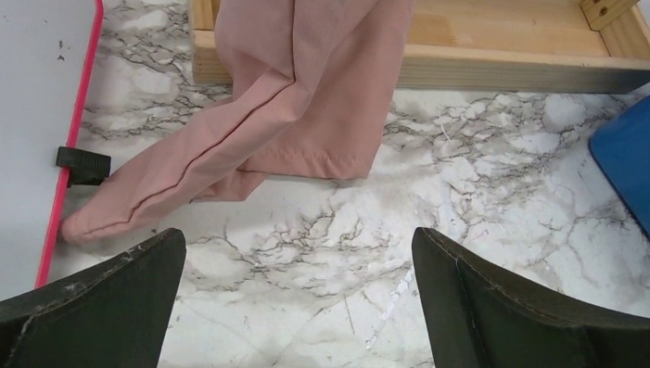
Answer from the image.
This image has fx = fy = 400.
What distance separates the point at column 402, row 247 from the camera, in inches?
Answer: 14 in
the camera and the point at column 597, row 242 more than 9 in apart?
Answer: yep
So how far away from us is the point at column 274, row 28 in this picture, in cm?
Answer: 17 cm
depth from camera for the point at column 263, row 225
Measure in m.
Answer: 0.33 m
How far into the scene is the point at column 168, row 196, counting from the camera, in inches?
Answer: 9 in
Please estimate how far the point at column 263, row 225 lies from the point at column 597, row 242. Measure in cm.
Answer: 37 cm
